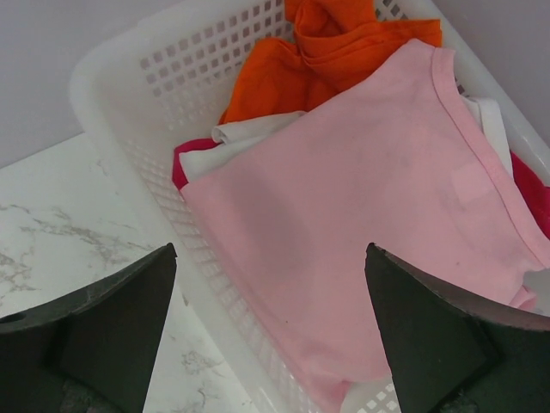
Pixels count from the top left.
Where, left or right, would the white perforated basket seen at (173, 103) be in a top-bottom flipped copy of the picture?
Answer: Left
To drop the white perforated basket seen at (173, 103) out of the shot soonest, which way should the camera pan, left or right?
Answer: Right
